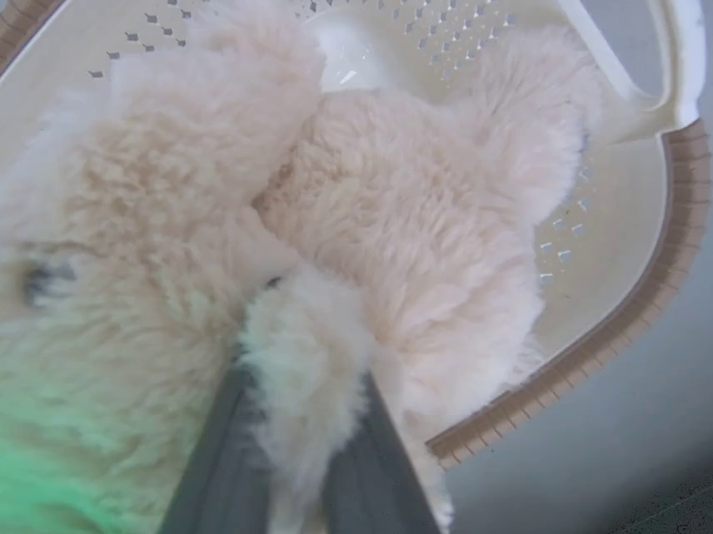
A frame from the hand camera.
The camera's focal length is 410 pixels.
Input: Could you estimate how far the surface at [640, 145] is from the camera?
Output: around 16.8 cm
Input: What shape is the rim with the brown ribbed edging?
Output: The visible part of the rim is curved and rounded.
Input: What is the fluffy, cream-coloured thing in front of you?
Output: It looks like a plush stuffed animal.
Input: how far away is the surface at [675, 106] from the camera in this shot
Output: around 15.0 cm
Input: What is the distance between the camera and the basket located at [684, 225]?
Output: around 16.0 cm
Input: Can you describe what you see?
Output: I see a fluffy, cream-coloured stuffed animal close to my dark gripper fingers, over a white plastic basket with small holes and a brown ribbed rim, on a grey surface.
